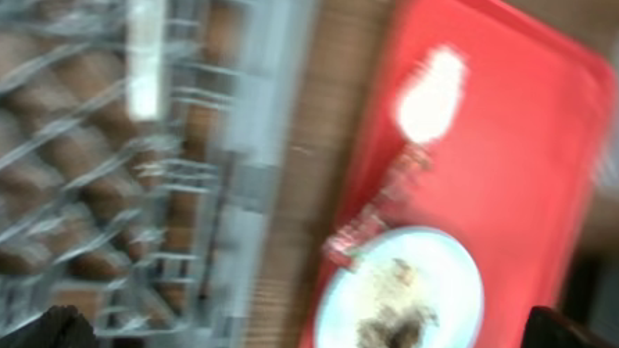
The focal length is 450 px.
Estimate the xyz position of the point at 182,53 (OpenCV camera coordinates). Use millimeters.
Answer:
(-90, -86, 319)

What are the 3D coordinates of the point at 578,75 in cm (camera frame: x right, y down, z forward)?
(29.1, -10.7, 48.5)

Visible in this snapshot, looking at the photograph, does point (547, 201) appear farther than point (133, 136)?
Yes

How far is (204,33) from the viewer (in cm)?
32.4

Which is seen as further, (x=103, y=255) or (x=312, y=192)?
(x=312, y=192)

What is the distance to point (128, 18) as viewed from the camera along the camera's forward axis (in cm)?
30.1

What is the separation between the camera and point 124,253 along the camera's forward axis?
0.330m

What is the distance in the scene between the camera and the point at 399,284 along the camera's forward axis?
17.19 inches

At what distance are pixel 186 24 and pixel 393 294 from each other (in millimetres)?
303

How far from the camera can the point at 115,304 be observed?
0.333 m

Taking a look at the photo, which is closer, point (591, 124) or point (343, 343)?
point (343, 343)

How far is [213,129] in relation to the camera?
0.336 metres

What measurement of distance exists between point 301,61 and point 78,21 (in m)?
0.163

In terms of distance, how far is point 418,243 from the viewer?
43.5 centimetres

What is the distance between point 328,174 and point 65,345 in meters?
0.311

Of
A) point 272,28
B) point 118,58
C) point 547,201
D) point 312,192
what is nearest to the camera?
point 272,28

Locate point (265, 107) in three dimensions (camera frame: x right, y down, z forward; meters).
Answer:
(-0.025, -0.038, 0.260)

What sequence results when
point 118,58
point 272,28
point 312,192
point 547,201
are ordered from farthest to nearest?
point 547,201
point 312,192
point 118,58
point 272,28

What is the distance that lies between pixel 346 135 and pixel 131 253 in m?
0.196

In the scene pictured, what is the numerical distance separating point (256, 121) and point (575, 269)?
0.470m

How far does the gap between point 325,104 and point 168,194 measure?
0.146m

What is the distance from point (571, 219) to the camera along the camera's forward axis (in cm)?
51.7

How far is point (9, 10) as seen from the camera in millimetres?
272
